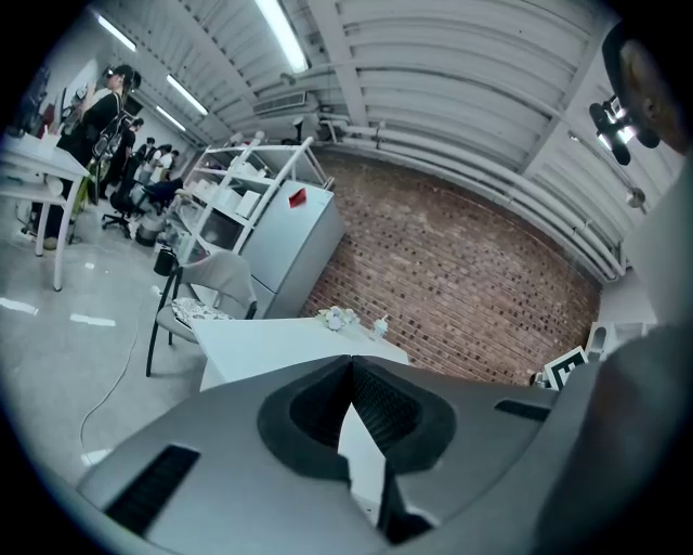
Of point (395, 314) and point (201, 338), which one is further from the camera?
point (395, 314)

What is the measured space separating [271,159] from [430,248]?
2.101m

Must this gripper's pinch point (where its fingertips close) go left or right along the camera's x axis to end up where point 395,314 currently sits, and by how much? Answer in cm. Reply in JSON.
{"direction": "right", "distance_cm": 42.4}

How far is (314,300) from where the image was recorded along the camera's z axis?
5.489 feet

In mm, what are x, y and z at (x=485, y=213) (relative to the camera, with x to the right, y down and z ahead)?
(1463, -664, 1391)

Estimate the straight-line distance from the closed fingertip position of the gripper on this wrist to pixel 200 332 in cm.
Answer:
40.0

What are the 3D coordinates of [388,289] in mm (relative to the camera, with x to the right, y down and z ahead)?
(372, 142, 1514)

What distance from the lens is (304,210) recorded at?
1.167 metres

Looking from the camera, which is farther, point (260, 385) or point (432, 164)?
point (432, 164)

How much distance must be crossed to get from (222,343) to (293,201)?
1.154 m

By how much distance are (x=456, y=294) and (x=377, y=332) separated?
870 millimetres

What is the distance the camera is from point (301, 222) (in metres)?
1.156

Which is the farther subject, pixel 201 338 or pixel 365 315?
pixel 365 315

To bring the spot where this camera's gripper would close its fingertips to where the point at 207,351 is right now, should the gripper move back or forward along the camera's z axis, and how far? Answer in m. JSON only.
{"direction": "forward", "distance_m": 0.147}

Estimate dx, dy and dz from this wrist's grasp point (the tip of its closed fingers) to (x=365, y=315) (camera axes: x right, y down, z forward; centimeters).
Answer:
(15.0, 33.6, 140.8)

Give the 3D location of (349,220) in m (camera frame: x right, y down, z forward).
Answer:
(0.005, -0.601, 1.755)

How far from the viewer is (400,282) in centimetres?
150.0

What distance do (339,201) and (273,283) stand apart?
125.4 cm

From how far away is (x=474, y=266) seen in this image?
134.2 cm

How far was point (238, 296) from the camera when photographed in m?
0.965

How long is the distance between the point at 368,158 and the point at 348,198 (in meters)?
0.683

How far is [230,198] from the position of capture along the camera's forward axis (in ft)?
4.783

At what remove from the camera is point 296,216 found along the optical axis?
3.865ft

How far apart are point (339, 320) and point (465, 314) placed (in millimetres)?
1203

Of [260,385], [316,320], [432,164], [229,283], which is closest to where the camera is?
[260,385]

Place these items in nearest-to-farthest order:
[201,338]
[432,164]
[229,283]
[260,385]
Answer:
[260,385], [201,338], [229,283], [432,164]

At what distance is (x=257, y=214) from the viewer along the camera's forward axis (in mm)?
1242
